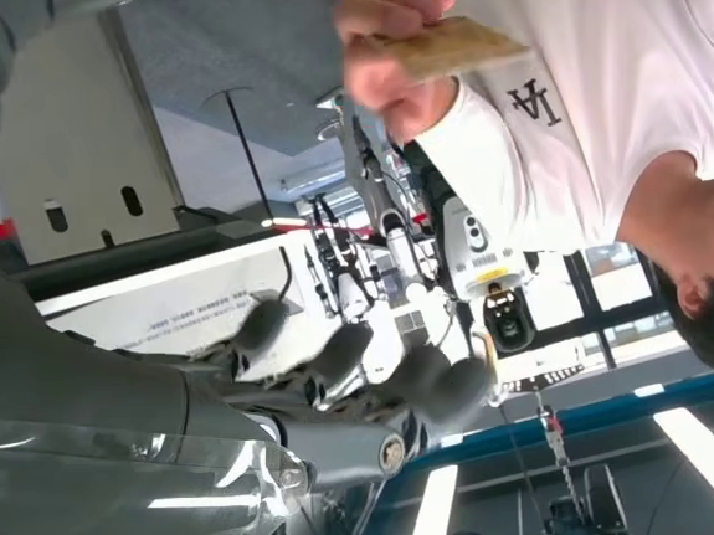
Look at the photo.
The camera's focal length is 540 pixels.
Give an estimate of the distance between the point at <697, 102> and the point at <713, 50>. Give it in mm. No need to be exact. 55 mm.
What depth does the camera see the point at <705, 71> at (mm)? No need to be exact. 570 mm.
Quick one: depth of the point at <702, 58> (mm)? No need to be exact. 567 mm.
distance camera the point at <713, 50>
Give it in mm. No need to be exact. 567 mm.
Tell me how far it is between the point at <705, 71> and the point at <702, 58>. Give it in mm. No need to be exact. 14 mm.
